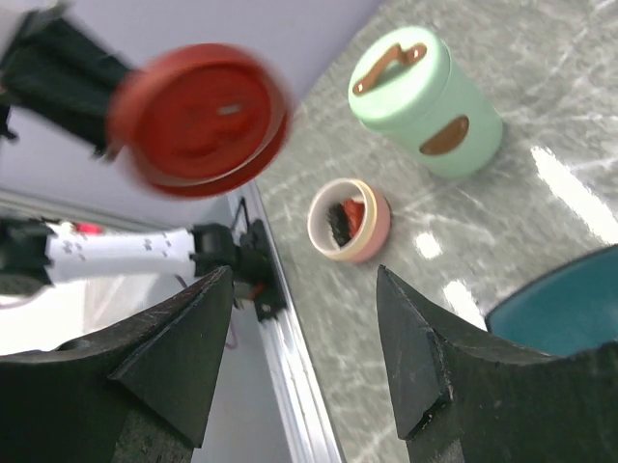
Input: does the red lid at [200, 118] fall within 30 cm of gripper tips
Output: Yes.
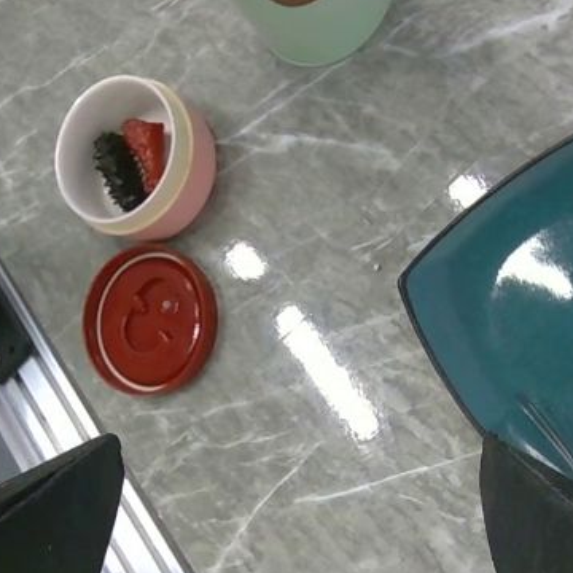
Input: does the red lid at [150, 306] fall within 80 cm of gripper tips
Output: Yes.
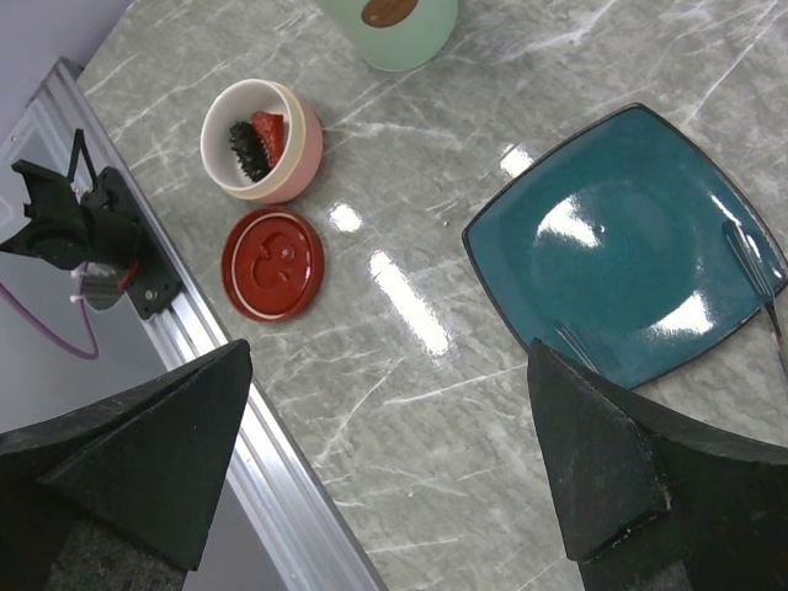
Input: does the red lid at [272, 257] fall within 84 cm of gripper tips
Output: Yes.
